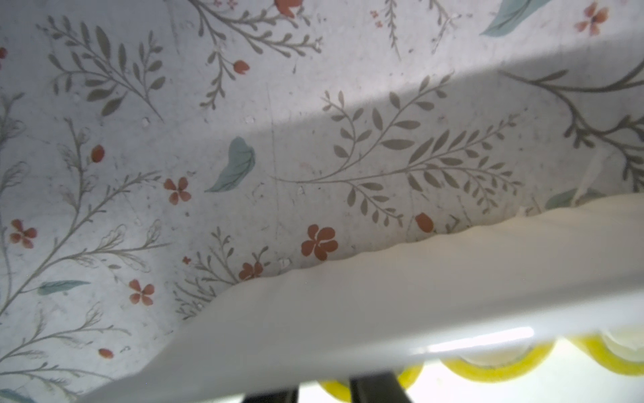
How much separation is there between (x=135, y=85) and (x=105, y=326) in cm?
11.5

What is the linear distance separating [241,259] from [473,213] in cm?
10.7

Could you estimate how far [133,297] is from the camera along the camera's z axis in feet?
0.375

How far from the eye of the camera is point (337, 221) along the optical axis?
103 millimetres

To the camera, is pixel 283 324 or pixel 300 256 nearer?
pixel 283 324

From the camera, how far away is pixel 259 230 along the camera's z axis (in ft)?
0.344

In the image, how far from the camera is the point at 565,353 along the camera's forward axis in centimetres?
10.7

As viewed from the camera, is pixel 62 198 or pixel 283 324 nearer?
pixel 283 324

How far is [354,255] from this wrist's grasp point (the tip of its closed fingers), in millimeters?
32

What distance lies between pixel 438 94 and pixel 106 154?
0.147m

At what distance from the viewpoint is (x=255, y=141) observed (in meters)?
0.098

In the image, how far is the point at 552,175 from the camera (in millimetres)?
95

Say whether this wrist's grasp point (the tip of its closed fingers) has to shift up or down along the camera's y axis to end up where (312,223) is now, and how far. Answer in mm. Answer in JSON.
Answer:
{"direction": "up", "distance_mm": 41}

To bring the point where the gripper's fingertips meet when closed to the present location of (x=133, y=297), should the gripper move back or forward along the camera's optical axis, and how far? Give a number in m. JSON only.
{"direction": "forward", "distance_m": 0.019}

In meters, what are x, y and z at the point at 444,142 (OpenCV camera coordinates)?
(0.052, -0.023, 0.095)

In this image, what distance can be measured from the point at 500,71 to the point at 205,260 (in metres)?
0.149

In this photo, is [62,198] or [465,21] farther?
[62,198]

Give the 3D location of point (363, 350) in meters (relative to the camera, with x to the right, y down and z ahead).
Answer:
(0.012, 0.039, 0.063)

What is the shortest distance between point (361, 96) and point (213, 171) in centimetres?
7.1

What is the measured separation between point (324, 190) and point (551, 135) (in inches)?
3.77

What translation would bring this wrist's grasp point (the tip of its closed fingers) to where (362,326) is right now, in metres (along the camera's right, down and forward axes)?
(0.013, -0.014, -0.025)

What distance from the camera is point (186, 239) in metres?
0.107

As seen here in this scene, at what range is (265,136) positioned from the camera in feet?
0.320

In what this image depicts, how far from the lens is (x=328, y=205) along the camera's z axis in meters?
0.101

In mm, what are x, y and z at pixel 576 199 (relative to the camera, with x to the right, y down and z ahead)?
(109, 0, 96)
